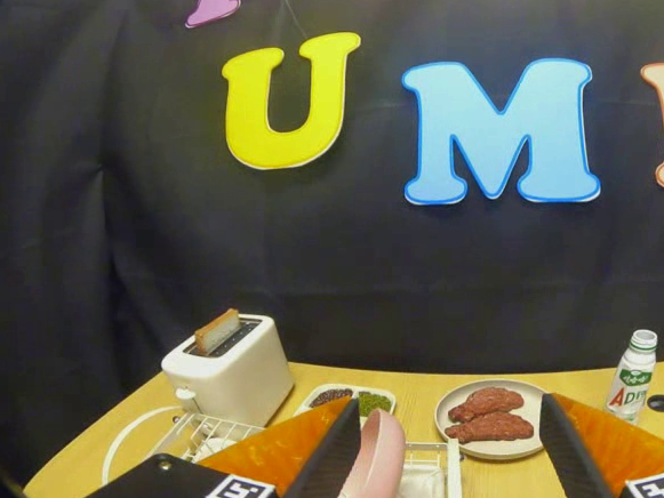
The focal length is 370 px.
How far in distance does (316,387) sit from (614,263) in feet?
2.035

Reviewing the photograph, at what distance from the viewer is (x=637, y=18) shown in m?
0.401

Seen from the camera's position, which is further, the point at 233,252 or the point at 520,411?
the point at 233,252

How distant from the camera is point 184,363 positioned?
0.503 metres

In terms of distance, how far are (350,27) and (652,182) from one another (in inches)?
26.42

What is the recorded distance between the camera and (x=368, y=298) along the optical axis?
2.339 feet

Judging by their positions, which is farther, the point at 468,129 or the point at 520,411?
the point at 468,129

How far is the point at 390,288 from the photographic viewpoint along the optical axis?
27.29 inches

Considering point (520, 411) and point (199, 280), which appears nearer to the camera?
point (520, 411)

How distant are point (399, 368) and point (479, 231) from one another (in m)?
0.360

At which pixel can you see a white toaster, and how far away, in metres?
[230, 374], 0.509 metres

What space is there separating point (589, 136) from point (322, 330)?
2.191 feet

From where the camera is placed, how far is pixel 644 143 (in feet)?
1.506

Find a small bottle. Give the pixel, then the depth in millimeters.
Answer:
[631,377], 337 millimeters

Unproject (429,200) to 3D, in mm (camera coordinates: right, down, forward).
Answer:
(167, -98, 635)

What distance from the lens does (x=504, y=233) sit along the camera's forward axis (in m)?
0.595

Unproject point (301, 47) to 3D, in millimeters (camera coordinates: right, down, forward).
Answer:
(-100, -463, 667)

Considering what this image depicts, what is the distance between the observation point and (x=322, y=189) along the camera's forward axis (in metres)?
0.703

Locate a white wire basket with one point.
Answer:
(209, 434)

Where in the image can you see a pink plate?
[368,486]

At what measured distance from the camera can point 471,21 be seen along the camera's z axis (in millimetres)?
538
